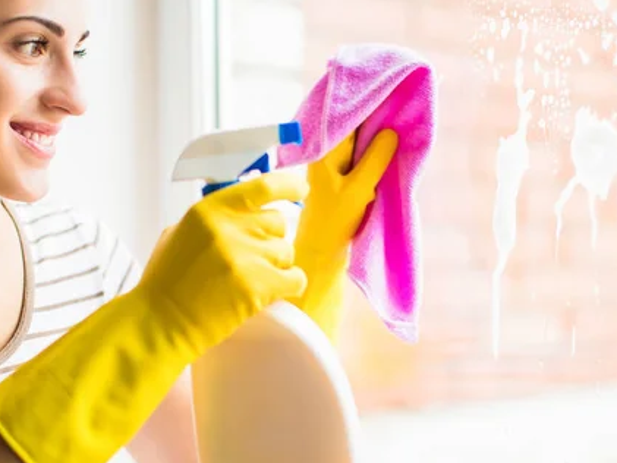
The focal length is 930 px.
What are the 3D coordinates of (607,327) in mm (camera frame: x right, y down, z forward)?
(328, 105, 1017)

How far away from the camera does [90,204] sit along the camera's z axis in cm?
140

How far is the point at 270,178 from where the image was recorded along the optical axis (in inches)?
29.9

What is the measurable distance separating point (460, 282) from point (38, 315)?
53cm

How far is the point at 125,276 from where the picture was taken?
4.02 ft

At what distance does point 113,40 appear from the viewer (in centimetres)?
141

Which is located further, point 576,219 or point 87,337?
point 576,219

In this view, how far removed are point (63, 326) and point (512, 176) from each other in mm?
572

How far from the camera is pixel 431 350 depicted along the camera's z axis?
4.04 ft

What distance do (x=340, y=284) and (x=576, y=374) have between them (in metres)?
0.31

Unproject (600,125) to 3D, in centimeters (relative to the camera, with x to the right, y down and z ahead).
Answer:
(32, -12, 101)

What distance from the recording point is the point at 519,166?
1094 millimetres

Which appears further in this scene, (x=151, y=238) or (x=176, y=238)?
(x=151, y=238)

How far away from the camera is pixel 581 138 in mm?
1024

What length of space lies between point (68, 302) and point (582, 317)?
2.02 feet

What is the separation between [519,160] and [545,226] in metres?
0.09

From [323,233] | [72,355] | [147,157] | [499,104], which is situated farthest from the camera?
[147,157]

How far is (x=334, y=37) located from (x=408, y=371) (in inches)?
19.2

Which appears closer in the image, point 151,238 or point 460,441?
point 460,441

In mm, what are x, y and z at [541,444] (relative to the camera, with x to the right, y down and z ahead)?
(276, 253, 1099)

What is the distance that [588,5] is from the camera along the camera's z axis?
3.28ft

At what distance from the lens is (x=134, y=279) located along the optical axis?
1225 mm

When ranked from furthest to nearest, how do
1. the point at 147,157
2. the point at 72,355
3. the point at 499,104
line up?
1. the point at 147,157
2. the point at 499,104
3. the point at 72,355
